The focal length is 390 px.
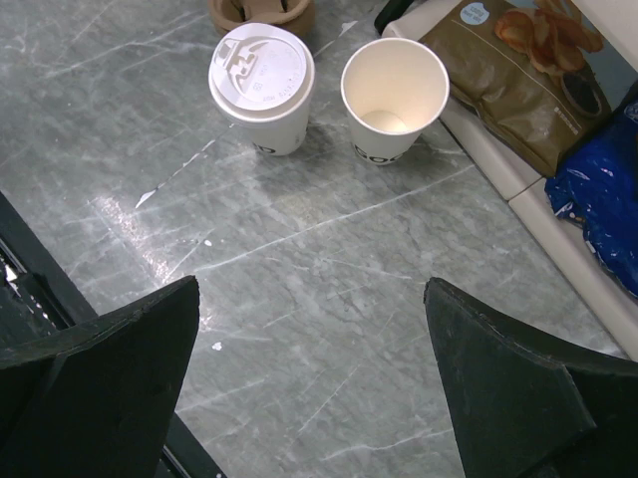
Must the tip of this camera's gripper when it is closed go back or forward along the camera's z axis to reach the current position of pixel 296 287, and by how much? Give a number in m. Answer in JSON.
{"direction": "forward", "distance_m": 0.256}

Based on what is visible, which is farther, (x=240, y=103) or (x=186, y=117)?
(x=186, y=117)

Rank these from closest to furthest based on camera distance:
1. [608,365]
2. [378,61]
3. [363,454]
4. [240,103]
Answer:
1. [608,365]
2. [240,103]
3. [378,61]
4. [363,454]

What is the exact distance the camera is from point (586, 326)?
1.288ft

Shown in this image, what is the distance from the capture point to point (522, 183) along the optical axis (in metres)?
0.392

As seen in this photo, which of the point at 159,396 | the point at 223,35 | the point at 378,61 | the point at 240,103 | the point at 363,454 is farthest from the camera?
the point at 223,35

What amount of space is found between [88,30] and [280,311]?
40.4 cm

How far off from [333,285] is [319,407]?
4.76 inches

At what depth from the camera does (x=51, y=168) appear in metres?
0.433

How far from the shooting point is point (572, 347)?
0.082 meters

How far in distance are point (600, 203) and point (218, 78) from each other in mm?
346

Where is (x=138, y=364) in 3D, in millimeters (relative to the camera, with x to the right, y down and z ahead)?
(-49, 33, 101)

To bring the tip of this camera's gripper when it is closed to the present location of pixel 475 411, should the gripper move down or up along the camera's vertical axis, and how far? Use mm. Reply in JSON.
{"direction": "down", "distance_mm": 26}

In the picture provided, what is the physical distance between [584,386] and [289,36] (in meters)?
0.337

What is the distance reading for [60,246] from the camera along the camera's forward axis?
41.7 cm

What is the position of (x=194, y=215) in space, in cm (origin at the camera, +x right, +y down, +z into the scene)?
(-14.1, -2.3, 42.0)

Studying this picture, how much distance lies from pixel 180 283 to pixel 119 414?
0.050 meters

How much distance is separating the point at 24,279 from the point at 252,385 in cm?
26.9

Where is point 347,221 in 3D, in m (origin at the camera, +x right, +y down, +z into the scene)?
(0.022, -0.016, 0.415)

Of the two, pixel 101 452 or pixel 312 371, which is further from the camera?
pixel 312 371

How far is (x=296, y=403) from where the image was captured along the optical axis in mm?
385

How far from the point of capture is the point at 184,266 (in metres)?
0.411

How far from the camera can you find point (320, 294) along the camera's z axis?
403 millimetres

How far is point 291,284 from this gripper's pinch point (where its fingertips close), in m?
0.260

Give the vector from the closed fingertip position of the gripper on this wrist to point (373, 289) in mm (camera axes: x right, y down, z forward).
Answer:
(53, 35, 254)

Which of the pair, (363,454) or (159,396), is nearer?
(159,396)

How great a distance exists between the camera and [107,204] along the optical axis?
42.4 centimetres
